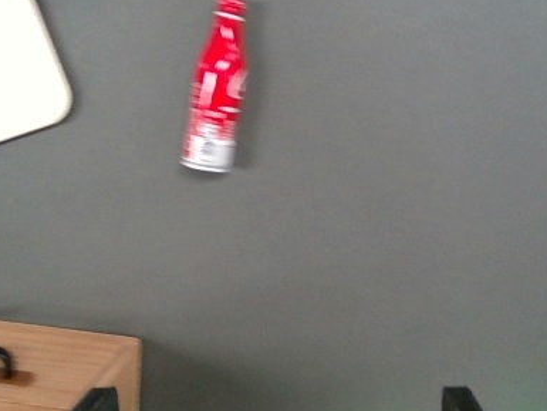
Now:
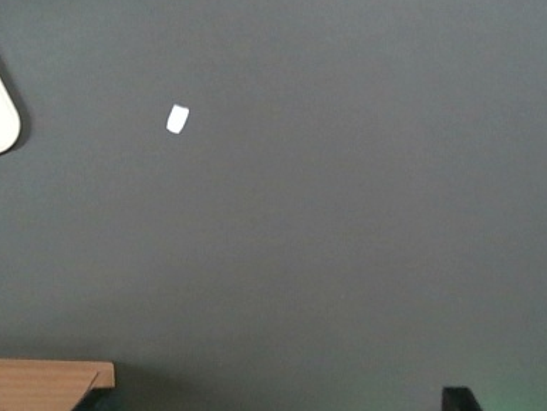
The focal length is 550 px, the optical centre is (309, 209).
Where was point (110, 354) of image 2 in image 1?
[138, 330]
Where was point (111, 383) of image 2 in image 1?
[136, 358]
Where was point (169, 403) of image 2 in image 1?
[191, 384]
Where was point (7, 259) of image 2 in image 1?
[48, 228]
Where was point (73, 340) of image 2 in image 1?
[103, 313]
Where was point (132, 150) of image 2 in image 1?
[173, 130]
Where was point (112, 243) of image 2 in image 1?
[148, 221]
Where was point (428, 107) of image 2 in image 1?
[469, 104]
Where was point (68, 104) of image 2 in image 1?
[116, 82]
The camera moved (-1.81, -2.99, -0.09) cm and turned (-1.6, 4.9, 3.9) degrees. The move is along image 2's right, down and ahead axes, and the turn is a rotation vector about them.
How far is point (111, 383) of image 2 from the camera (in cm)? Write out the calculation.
Match in image 1: (136, 358)
Lens distortion: small
With the camera's turn undone = (136, 358) rotated by (1.6, -4.9, -3.9) degrees = (95, 359)
Disparity in y = 359 - 383 = -24 px
Pixels from centre = 359 - 209 = 150 px
Depth = (focal length × move down - pixels from centre × move ahead) / disparity = (550 × (-2.99) - 150 × (-0.09)) / (-24) = (-1644.5 - (-13.5)) / (-24) = -1631 / (-24) = 68.0 cm
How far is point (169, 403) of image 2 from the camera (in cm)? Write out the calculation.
Match in image 1: (191, 384)
Lens distortion: small
With the camera's turn undone = (191, 384) rotated by (1.6, -4.9, -3.9) degrees = (154, 380)
Disparity in y = 380 - 403 = -23 px
Pixels from centre = 380 - 209 = 171 px
Depth = (focal length × move down - pixels from centre × move ahead) / disparity = (550 × (-2.99) - 171 × (-0.09)) / (-23) = (-1644.5 - (-15.39)) / (-23) = -1629.11 / (-23) = 70.8 cm
